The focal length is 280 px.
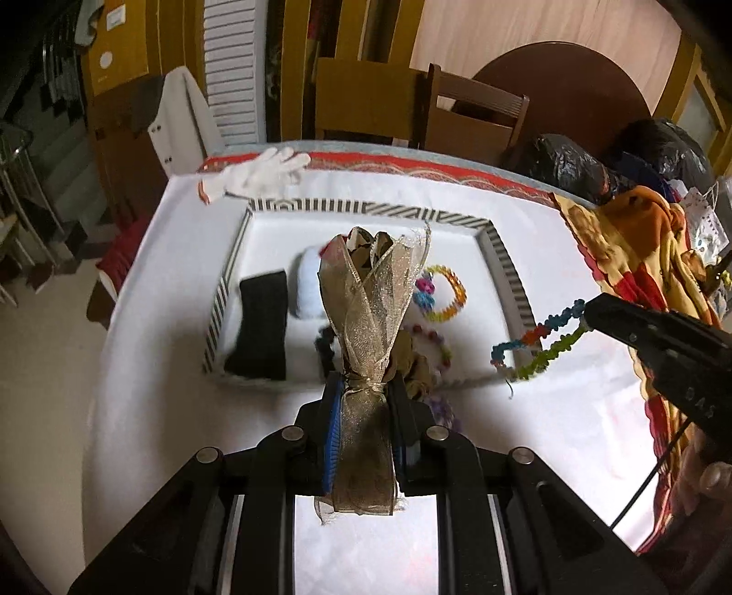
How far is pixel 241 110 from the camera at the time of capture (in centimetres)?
75.1

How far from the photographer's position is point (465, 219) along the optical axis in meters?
0.358

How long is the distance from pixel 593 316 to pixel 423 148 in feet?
2.821

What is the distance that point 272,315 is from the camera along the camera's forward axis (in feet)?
0.780

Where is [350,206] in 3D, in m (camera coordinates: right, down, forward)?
(-0.020, -0.127, 0.337)

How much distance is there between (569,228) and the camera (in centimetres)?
47.8

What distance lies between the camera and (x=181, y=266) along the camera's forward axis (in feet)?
0.961

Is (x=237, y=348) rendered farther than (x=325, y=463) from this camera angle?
Yes

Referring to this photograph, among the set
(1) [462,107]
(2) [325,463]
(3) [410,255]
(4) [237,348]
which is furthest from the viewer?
(1) [462,107]

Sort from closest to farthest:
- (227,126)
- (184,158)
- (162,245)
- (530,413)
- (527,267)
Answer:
(530,413), (162,245), (527,267), (184,158), (227,126)

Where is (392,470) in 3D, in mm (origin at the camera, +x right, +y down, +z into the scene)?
(10, 62, 94)

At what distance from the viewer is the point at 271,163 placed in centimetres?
41.2

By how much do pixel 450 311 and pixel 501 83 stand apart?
1.065m

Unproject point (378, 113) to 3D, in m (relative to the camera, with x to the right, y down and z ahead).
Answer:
(0.039, -0.643, 0.774)

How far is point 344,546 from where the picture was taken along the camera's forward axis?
170mm

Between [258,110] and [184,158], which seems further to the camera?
[258,110]

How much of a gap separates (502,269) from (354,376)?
30.1 cm

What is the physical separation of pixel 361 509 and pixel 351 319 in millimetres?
76

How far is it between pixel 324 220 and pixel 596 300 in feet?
1.033

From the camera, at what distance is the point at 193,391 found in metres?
0.220

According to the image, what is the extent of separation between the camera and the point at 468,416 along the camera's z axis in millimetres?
246

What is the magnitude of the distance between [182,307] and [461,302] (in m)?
0.318

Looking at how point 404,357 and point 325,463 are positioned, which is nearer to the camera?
point 325,463
